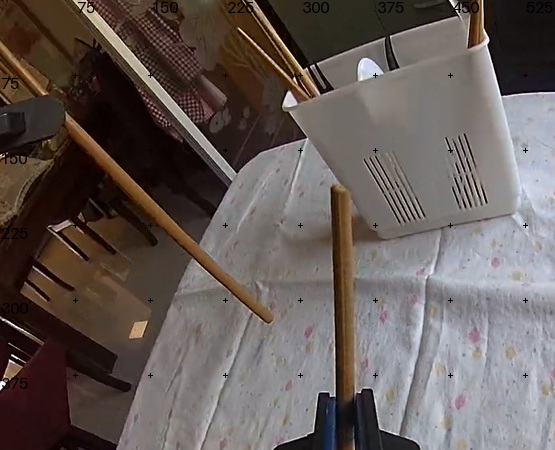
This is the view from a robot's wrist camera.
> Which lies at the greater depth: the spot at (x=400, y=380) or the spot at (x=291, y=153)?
The spot at (x=291, y=153).
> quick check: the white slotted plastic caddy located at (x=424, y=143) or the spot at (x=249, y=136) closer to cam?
The white slotted plastic caddy located at (x=424, y=143).
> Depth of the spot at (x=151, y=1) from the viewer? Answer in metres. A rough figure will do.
Roughly 1.21 m.
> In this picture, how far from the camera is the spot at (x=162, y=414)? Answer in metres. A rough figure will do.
Roughly 0.40 m.
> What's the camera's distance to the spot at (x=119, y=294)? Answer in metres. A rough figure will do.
Roughly 2.29 m.
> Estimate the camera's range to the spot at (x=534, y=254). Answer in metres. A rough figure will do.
Roughly 0.28 m.
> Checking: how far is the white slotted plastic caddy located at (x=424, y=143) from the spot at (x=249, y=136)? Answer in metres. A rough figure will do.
Roughly 1.30 m.
